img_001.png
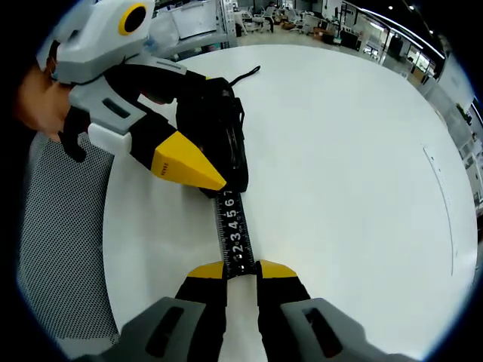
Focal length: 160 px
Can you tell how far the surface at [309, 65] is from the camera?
261 mm.
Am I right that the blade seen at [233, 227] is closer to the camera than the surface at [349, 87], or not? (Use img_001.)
Yes.
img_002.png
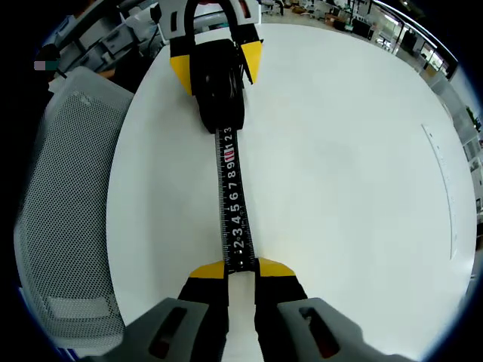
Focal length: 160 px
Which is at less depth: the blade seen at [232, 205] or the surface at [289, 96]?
The blade seen at [232, 205].
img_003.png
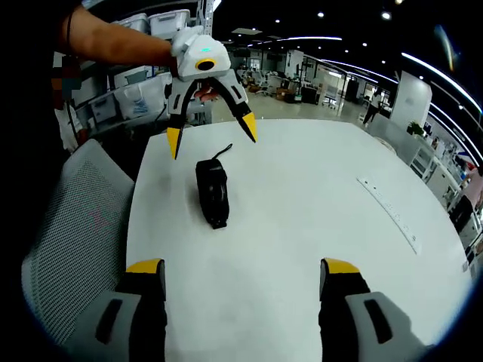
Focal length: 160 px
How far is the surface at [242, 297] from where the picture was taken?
177 mm.
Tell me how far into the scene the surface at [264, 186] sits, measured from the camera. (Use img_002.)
144 mm.
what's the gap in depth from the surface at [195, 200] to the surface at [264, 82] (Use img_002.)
40 mm.
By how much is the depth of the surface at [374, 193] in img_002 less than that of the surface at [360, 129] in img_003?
660 mm.
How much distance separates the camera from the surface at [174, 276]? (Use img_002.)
126 mm.
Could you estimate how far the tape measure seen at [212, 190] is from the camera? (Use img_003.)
231 mm.
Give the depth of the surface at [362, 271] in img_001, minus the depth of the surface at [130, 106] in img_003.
-622 mm.
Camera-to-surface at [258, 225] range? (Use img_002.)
135 mm.
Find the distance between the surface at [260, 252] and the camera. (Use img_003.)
230 mm.
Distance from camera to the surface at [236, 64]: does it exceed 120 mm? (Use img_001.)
Yes.
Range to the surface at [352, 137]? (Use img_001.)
170 mm.
